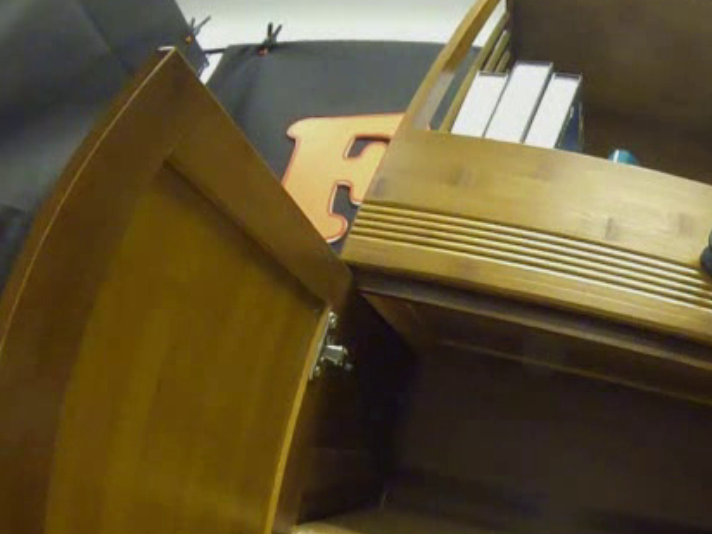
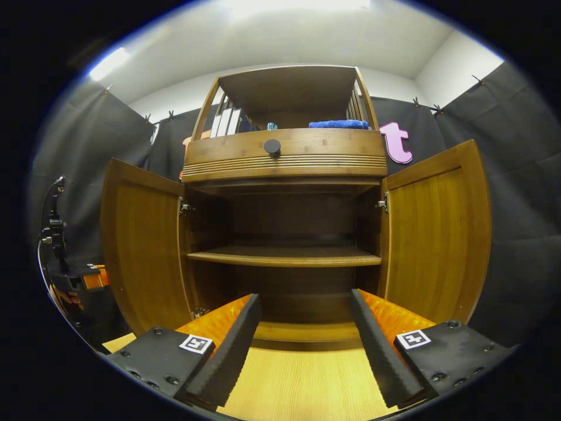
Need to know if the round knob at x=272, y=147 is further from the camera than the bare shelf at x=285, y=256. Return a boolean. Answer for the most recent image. False
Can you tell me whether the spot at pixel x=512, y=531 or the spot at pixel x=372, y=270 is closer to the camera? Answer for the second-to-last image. spot at pixel x=372, y=270
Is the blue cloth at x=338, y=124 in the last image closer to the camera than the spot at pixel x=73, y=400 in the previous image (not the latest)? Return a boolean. False
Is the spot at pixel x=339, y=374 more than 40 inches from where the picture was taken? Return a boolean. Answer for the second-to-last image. False
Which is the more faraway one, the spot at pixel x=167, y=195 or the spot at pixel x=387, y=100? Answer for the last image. spot at pixel x=387, y=100
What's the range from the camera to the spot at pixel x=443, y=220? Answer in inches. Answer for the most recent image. 7.9
